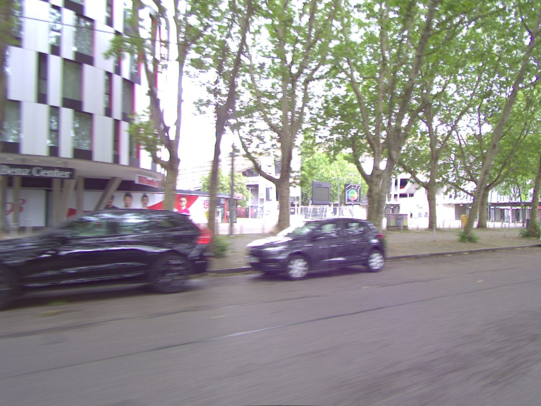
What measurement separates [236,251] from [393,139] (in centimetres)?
825

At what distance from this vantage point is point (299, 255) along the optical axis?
320 inches

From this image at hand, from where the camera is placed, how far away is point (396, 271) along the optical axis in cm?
865

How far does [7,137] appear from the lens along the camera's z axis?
20.5 meters

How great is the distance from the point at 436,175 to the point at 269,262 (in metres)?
26.3

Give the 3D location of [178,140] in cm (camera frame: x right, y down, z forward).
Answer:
(-475, -312, 1750)

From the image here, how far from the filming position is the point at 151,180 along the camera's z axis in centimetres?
2925

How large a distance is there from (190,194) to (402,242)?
91.6 feet

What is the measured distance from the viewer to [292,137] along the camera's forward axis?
1927cm

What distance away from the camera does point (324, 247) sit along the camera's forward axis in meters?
8.37

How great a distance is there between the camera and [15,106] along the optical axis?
20725mm

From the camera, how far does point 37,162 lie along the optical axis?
75.7ft

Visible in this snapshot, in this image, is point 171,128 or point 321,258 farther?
point 171,128

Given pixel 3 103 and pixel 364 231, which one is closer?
pixel 364 231

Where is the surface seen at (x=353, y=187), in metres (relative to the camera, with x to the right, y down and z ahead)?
(11.54, -1.99, 45.53)

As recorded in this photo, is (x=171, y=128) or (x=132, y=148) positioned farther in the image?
(x=132, y=148)

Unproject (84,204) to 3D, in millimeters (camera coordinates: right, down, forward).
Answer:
(-17074, 136, 31458)

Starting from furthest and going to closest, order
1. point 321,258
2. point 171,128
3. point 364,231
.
point 171,128, point 364,231, point 321,258

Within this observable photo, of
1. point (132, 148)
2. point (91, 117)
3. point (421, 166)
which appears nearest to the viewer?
point (91, 117)

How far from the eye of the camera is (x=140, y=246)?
21.1ft

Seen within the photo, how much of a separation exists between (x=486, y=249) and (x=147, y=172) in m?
25.9

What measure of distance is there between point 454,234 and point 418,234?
8.42 feet

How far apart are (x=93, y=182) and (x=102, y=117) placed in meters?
10.8
